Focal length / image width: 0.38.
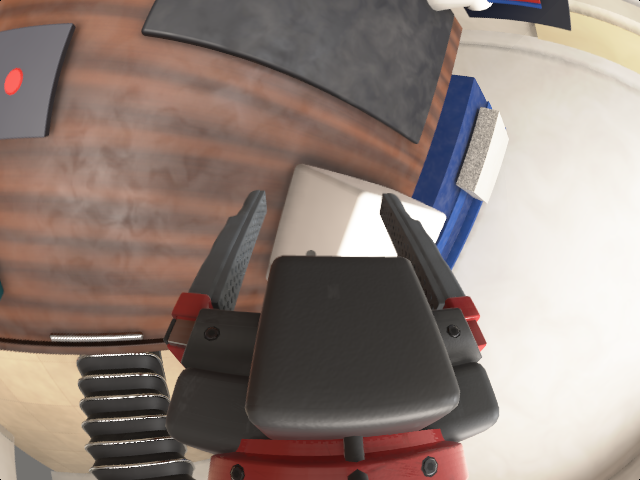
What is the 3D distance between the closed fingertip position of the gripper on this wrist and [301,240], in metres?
0.122

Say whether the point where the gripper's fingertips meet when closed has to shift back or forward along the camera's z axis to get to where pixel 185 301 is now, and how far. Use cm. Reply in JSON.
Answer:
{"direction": "back", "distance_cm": 9.3}

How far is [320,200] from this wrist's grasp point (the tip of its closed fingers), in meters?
0.092

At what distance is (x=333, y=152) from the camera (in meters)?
0.327

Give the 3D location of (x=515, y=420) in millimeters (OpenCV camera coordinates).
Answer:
(1344, 1241, 917)

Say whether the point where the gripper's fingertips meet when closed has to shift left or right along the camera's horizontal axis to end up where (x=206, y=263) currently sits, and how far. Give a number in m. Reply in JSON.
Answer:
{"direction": "left", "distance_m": 0.051}

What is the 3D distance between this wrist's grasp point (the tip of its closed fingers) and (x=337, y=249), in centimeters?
8.0

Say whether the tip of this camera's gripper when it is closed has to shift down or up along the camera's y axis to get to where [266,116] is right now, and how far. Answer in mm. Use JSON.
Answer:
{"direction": "up", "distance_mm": 115}

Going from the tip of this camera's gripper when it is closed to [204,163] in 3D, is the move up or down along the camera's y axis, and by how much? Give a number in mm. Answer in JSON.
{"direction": "up", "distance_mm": 57}

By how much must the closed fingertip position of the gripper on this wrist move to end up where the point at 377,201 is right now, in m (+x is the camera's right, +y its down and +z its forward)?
(0.053, -0.010, 0.059)

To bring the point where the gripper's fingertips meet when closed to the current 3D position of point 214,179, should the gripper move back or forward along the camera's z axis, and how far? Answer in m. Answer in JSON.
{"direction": "forward", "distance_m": 0.082}

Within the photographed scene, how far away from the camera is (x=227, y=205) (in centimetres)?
27.3

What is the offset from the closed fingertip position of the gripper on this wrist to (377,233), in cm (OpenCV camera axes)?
(5.8, 2.0, 8.3)

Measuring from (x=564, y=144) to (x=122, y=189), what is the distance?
1.855 m

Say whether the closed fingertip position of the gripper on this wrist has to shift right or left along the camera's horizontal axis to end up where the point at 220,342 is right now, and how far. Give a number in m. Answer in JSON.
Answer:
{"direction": "left", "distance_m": 0.028}

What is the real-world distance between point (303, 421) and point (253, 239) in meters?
0.116

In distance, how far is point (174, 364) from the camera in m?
1.270

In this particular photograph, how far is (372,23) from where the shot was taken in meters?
0.233

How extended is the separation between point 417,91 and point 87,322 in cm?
62.9

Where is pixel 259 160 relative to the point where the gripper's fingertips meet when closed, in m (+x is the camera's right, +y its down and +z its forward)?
(-0.075, -0.068, 0.104)
